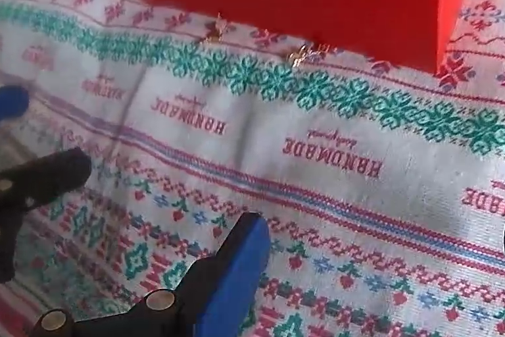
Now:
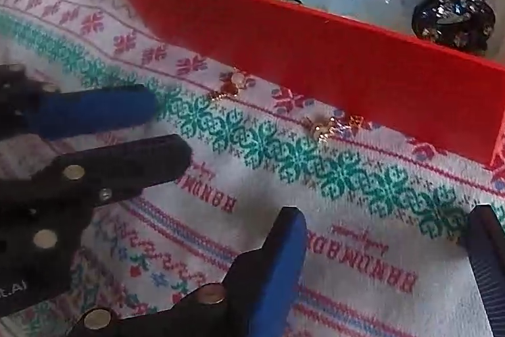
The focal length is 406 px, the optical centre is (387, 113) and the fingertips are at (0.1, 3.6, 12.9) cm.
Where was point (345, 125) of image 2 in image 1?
[314, 52]
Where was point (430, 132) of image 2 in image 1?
[385, 49]
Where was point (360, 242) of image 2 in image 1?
[332, 141]
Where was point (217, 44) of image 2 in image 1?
out of view
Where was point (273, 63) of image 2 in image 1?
[251, 9]
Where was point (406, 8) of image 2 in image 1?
out of view
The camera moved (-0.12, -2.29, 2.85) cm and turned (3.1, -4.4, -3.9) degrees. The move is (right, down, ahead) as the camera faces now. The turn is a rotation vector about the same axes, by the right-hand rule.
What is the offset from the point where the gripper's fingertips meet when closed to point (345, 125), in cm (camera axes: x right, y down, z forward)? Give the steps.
In image 1: (314, 52)
Lens distortion: small
Corrected for the turn = (314, 52) rotated by (-3.1, 4.4, 3.9) degrees = (350, 71)
Shift in y = 71 - 125 = -54 px
Pixels from centre = 71 - 113 = -42 px
Depth = (focal length * move down - pixels from centre * move ahead) / shift = (406 * (-2.29) - (-42) * 2.85) / (-54) = (-929.74 - (-119.7)) / (-54) = -810.04 / (-54) = 15.0 cm
Right of the camera = (x - centre x) * depth / focal length = (345 - 387) * 15.0 / 406 = -1.6 cm
Down from the camera = (y - centre y) * depth / focal length = (125 - 113) * 15.0 / 406 = 0.4 cm
From the fingertips = (right, down, depth) - fingertips = (-1.6, 0.4, 15.0) - (0.1, 3.6, 12.9) = (-1.7, -3.2, 2.1) cm
Between the fingers? no
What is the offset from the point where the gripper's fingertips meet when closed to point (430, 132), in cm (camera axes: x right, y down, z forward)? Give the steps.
In image 1: (385, 49)
Lens distortion: small
Corrected for the turn = (385, 49) rotated by (-3.1, 4.4, 3.9) degrees = (420, 72)
Shift in y = 72 - 132 = -60 px
Pixels from centre = 72 - 113 = -41 px
Depth = (focal length * move down - pixels from centre * move ahead) / shift = (406 * (-2.29) - (-41) * 2.85) / (-60) = (-929.74 - (-116.85)) / (-60) = -812.89 / (-60) = 13.5 cm
Right of the camera = (x - centre x) * depth / focal length = (430 - 387) * 13.5 / 406 = 1.4 cm
Down from the camera = (y - centre y) * depth / focal length = (132 - 113) * 13.5 / 406 = 0.6 cm
From the fingertips = (right, down, depth) - fingertips = (1.4, 0.6, 13.5) - (0.1, 3.6, 12.9) = (1.3, -3.0, 0.6) cm
Between the fingers? no
